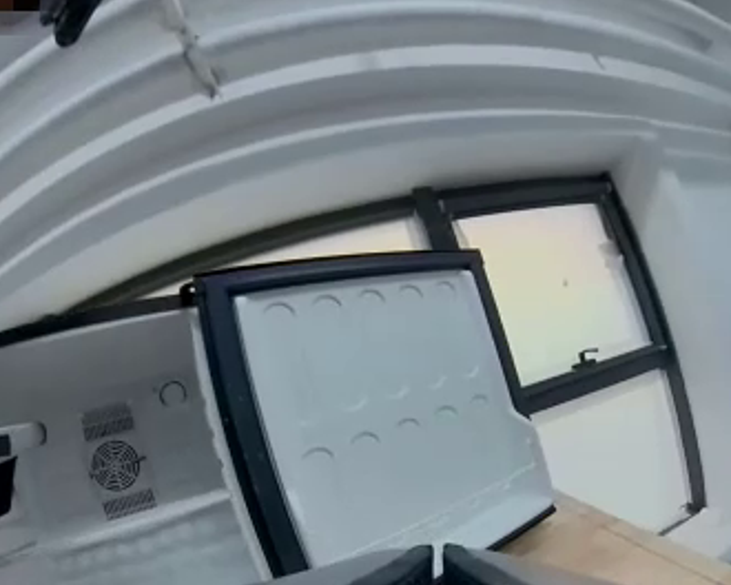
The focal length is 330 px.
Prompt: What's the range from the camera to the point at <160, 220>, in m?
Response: 1.095

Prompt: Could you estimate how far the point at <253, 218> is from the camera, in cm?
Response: 123.9

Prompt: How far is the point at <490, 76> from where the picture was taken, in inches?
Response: 42.6

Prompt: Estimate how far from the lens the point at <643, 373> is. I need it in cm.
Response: 105.8

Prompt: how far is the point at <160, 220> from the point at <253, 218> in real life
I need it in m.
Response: 0.311

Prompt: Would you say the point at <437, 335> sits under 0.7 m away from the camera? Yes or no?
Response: Yes.

